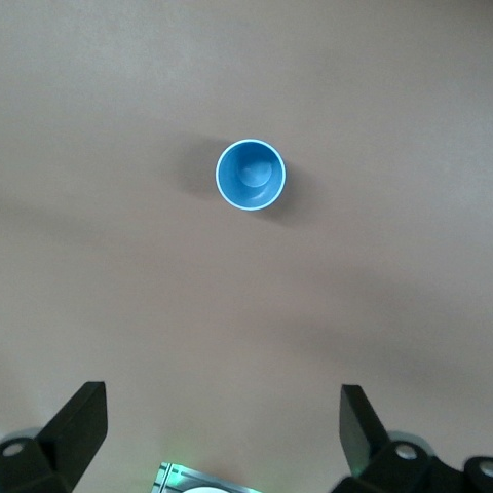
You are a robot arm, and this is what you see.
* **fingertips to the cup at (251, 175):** 41.8 centimeters
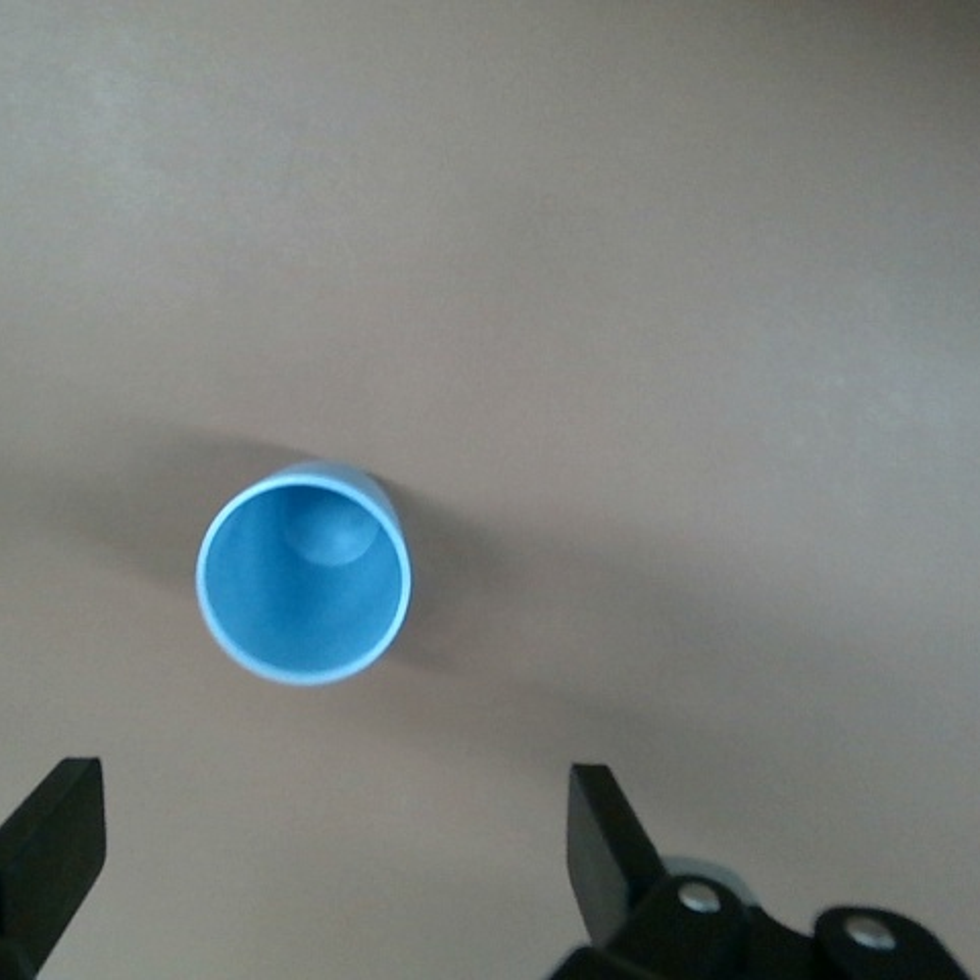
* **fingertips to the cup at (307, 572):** 22.9 centimeters
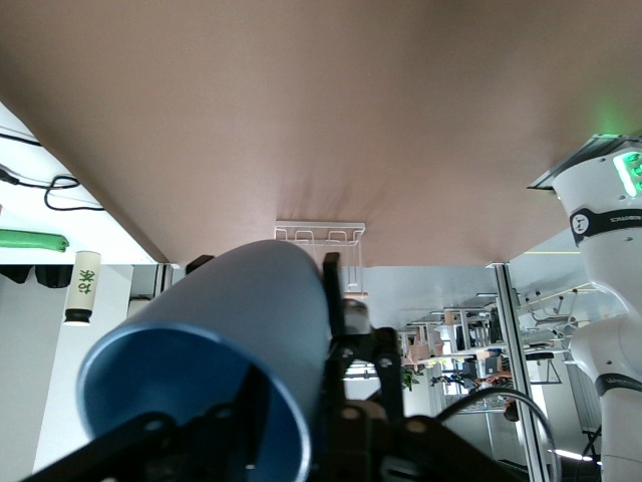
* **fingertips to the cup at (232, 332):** 5.4 centimeters
